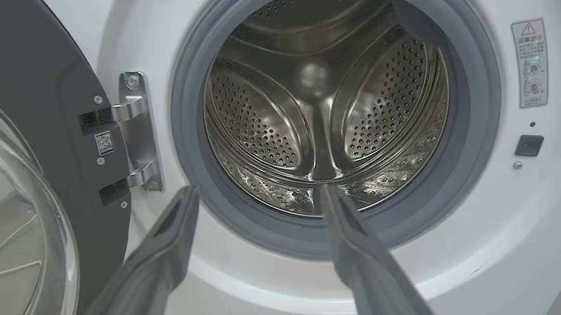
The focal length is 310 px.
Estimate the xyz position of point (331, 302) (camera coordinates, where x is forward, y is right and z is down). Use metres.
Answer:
(0.431, 0.070, 0.205)

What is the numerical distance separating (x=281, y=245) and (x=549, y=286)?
333 mm

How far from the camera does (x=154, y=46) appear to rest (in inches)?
12.46

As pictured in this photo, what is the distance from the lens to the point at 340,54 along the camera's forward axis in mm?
668

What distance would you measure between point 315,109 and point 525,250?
465 mm

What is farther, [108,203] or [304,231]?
[304,231]

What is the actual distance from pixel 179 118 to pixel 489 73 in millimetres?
312

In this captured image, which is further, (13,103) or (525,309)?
(525,309)

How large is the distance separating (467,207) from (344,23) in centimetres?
43.4

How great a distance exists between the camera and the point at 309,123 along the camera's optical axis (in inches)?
28.80

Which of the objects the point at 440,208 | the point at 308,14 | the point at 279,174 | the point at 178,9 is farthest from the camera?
the point at 279,174

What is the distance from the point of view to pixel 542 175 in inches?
13.17

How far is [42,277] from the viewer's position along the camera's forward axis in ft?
0.775

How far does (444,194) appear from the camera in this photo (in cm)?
35.8

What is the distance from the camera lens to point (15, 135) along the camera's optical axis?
8.66 inches

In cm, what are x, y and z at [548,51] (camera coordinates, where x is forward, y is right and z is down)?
(29.1, 24.3, -9.7)

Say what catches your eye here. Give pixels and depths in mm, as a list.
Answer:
- white washing machine [269, 298]: 430 mm

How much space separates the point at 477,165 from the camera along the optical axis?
34.0 cm
